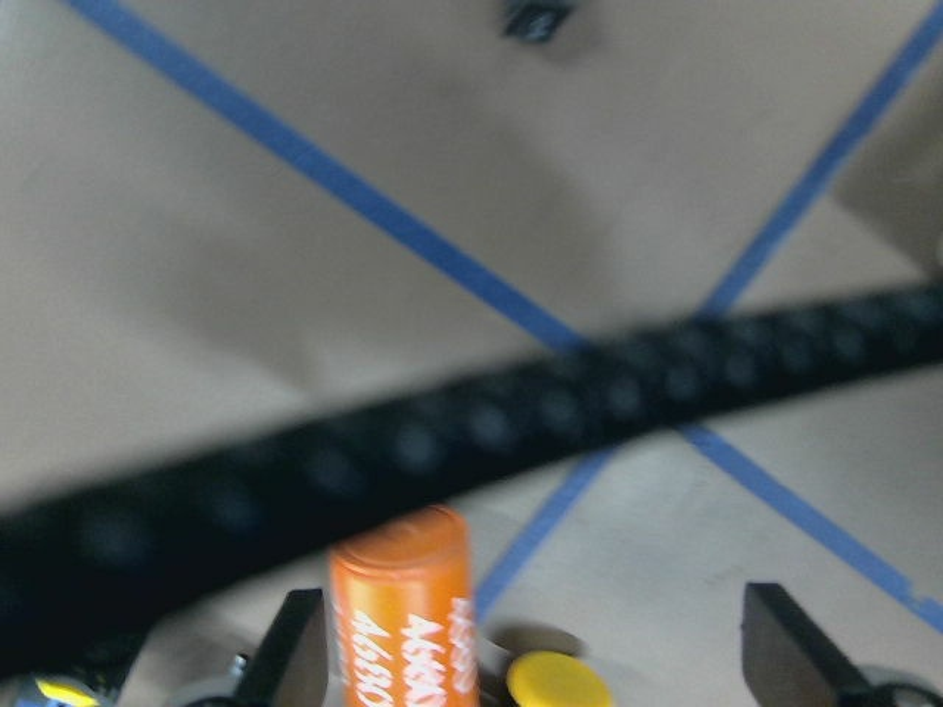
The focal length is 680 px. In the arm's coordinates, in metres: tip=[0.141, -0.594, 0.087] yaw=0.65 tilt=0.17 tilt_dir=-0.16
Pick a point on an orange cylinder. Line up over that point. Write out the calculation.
Orange cylinder: at (401, 575)
Going straight down, the gripper lands at: (481, 455)
Error right in the picture ≈ -0.030 m
Error up in the picture ≈ -0.025 m
Picture right, in the arm's axes = (cos(yaw), sin(yaw)) = (cos(0.65), sin(0.65)) = (0.796, 0.605)
Picture up, in the arm's axes = (-sin(yaw), cos(yaw)) = (-0.605, 0.796)
Move = error right × picture right + error up × picture up = -0.030 × (0.796, 0.605) + (-0.025) × (-0.605, 0.796) = (-0.009, -0.038) m
New position = tip + move = (0.141, -0.594) + (-0.009, -0.038) = (0.132, -0.632) m
Length of the move = √((-0.009)² + (-0.038)²) = 0.039 m
Lined up before moving (within 0.02 m)? 0.039 ≥ 0.02, so no
